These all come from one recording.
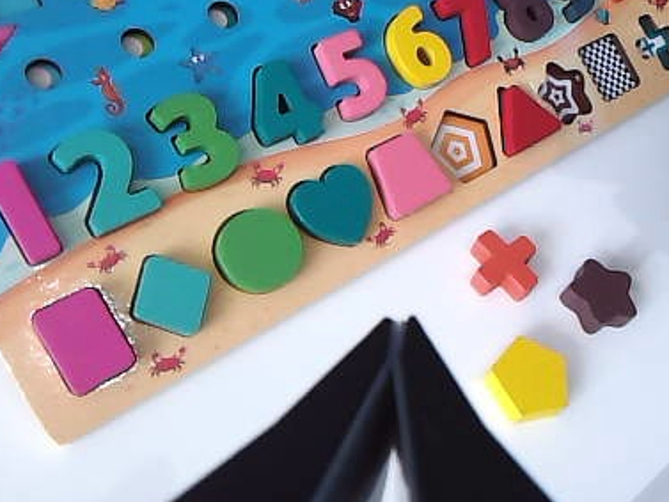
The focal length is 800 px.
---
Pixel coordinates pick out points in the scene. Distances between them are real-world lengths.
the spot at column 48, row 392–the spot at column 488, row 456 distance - 24.7 cm
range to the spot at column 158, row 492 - 29.4 cm
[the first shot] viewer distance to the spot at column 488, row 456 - 7.8 cm
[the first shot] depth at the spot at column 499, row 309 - 35.1 cm
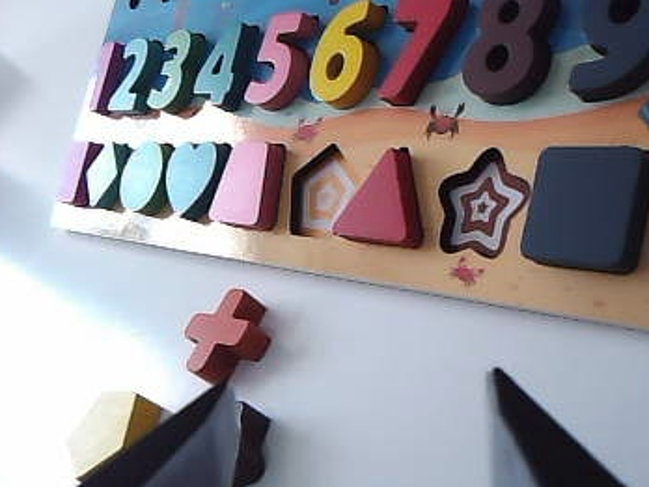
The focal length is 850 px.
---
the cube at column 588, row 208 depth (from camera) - 21.6 cm
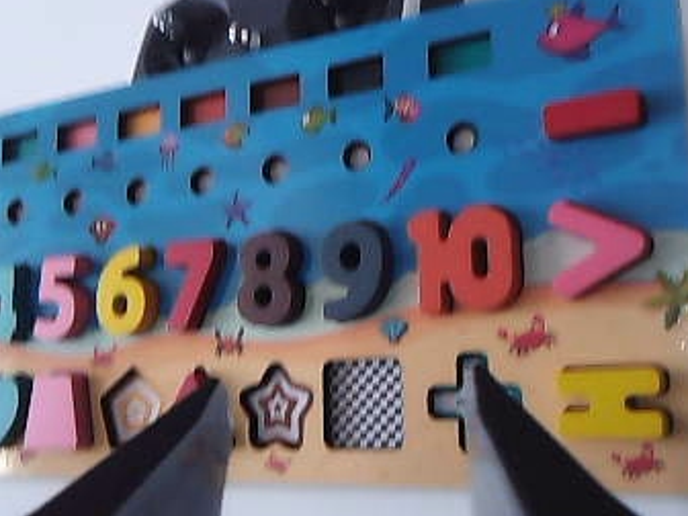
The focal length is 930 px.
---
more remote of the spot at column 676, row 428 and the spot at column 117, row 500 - the spot at column 676, row 428
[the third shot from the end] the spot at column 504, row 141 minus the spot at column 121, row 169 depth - 6.7 cm
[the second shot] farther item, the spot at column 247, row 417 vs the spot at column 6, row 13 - the spot at column 6, row 13
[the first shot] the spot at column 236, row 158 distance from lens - 33.1 cm
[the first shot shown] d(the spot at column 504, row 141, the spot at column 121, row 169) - 17.6 cm
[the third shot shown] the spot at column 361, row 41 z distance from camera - 35.7 cm
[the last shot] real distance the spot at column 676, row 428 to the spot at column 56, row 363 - 26.7 cm
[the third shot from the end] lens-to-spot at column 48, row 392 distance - 29.6 cm
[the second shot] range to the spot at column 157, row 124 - 40.2 cm
